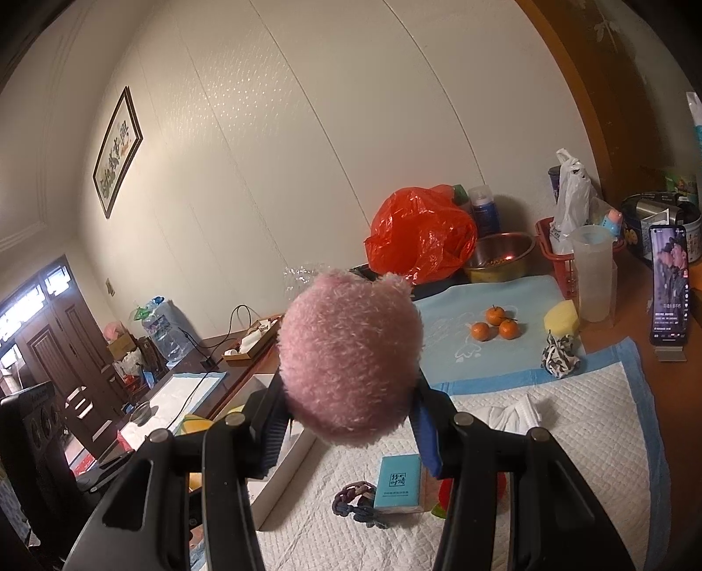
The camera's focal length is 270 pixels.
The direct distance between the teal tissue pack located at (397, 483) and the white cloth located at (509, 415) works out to 148 millimetres.
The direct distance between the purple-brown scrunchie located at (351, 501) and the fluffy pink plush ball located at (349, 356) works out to 263 millimetres.
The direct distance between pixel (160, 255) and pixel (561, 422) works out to 1939 millimetres.
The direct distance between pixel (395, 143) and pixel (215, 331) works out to 1464 millimetres.
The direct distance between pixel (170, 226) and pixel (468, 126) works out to 1504 millimetres.
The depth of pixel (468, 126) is 587 millimetres.
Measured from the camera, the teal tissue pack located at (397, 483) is 239 millimetres away.
